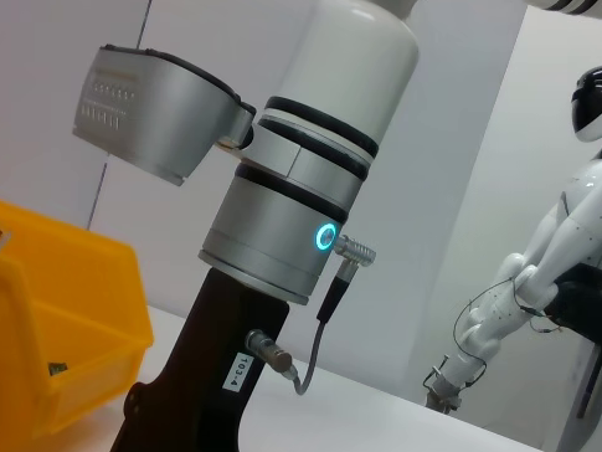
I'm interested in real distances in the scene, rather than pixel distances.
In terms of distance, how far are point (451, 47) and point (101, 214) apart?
17.40 inches

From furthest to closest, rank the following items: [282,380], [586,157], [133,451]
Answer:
[586,157] → [282,380] → [133,451]

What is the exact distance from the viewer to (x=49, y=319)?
0.55 metres

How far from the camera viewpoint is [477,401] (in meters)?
2.59

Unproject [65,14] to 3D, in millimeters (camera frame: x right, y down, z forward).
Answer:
(-238, -214, 785)

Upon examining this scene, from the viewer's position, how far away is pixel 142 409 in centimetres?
34.1

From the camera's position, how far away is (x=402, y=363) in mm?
821

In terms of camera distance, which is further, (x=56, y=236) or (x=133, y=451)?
(x=56, y=236)

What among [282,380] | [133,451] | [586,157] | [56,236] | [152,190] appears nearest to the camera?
[133,451]

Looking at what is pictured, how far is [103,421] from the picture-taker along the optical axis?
531 millimetres

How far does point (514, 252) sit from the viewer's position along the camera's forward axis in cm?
257.4

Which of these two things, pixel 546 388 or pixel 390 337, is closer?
pixel 390 337

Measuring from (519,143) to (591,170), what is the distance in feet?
1.78

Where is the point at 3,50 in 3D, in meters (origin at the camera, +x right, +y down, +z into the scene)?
(-0.309, -0.182, 0.806)

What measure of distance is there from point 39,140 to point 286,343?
1.106 feet

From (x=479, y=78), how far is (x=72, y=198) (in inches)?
18.33

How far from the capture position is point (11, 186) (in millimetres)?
803

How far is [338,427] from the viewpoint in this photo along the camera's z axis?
652mm

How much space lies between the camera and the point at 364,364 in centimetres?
82.6

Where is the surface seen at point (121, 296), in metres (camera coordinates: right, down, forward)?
(-0.127, 0.050, 0.537)

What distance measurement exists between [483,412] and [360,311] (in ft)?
6.31

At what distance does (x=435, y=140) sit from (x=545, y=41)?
75.24 inches

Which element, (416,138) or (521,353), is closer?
(416,138)
